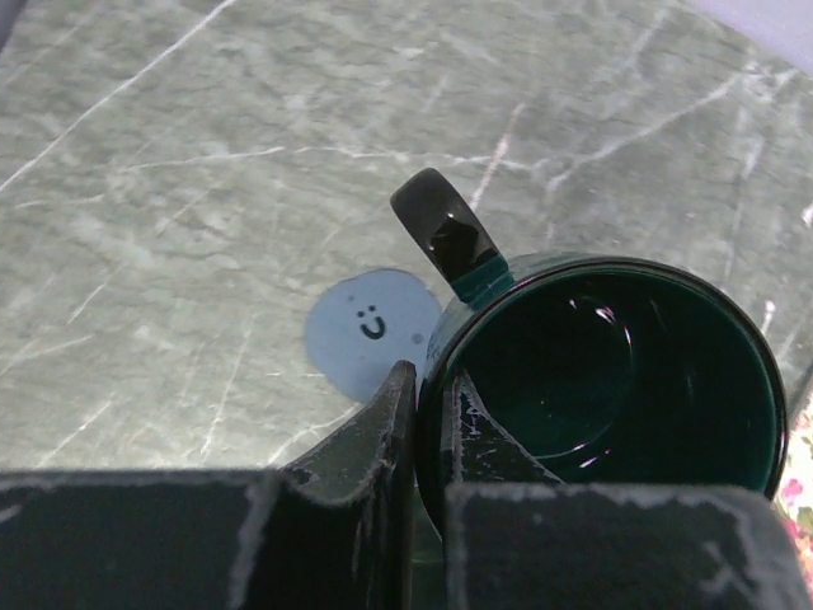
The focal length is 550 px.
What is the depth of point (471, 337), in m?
0.12
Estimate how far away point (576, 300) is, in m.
0.18
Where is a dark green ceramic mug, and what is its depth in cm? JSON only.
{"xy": [615, 356], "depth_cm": 18.7}
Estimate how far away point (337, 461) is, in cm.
8.2
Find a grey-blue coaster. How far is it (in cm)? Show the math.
Location: (375, 314)
Opposite edges: (312, 361), (436, 301)
Size in the image = √((436 − 312)² + (361 − 301)²) = 138 px
True size ≈ 8.5 cm
Depth = focal length × true size ÷ size in the image = 550 × 8.5 ÷ 138 = 33.9 cm
